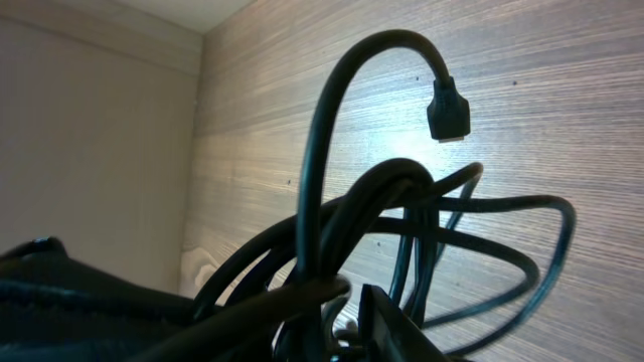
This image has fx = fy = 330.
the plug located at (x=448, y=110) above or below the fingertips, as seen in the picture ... above
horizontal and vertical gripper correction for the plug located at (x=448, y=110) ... 2.5 inches to the right, 1.4 inches up
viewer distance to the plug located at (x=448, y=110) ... 6.4 inches
